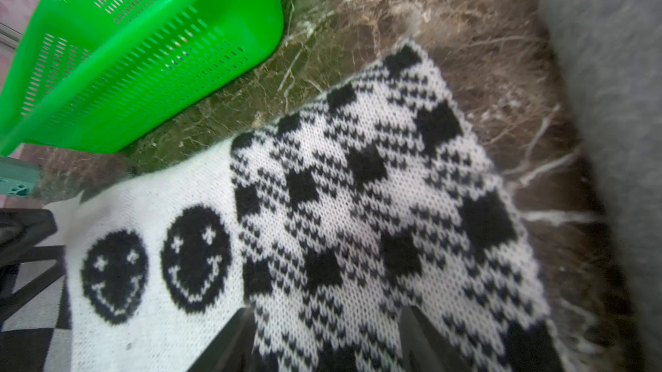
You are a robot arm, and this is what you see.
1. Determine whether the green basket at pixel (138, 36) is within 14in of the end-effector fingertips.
Yes
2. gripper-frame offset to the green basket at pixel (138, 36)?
Left 5.0in / up 3.8in / forward 5.0in
